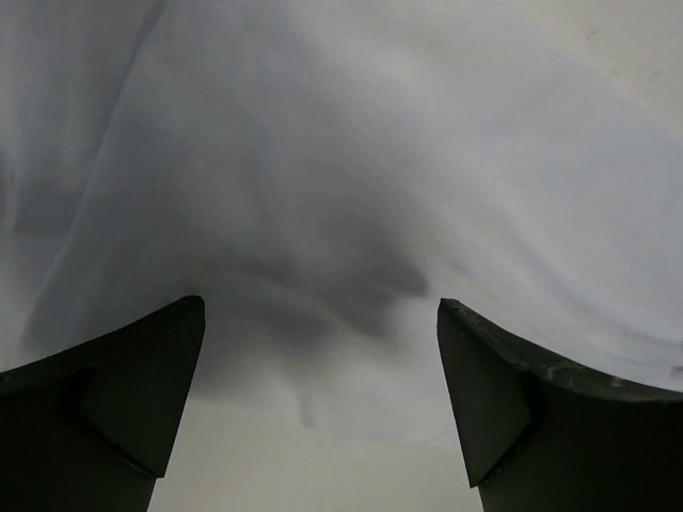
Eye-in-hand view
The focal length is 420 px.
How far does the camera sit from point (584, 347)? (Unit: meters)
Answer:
around 0.243 meters
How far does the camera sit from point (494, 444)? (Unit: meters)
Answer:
around 0.095 meters
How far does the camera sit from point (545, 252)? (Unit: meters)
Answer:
around 0.189 meters
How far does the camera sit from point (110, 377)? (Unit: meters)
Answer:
around 0.090 meters
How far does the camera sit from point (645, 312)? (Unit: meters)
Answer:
around 0.239 meters
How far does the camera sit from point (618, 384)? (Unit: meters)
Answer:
around 0.074 meters
